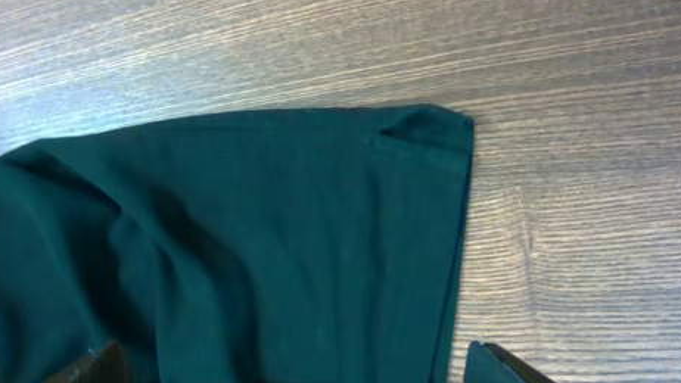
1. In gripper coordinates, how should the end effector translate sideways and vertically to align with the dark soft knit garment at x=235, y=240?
left: 0.039 metres, down: 0.059 metres
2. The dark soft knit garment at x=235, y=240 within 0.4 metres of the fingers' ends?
yes
